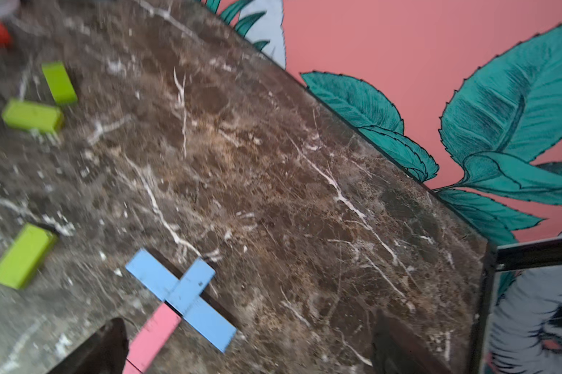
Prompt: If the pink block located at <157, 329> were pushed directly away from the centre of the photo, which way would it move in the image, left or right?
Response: left

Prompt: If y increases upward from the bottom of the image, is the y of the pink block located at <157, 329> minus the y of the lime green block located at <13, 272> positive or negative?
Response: negative

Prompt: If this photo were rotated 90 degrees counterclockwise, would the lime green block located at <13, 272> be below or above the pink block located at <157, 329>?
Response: below

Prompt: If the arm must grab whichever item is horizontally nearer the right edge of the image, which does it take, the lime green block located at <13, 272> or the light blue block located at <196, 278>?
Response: the light blue block

